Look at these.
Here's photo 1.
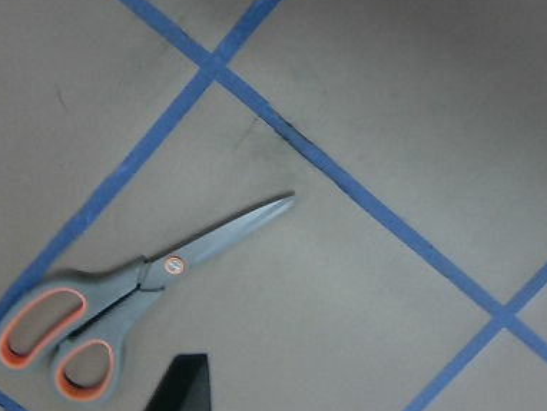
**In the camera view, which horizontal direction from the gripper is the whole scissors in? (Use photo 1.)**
left

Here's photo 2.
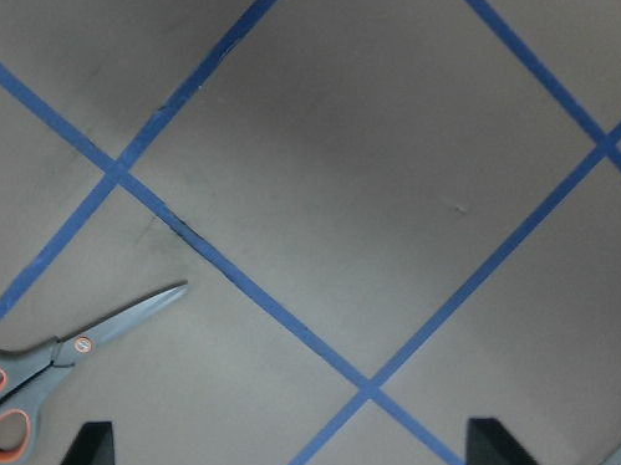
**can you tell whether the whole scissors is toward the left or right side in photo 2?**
left

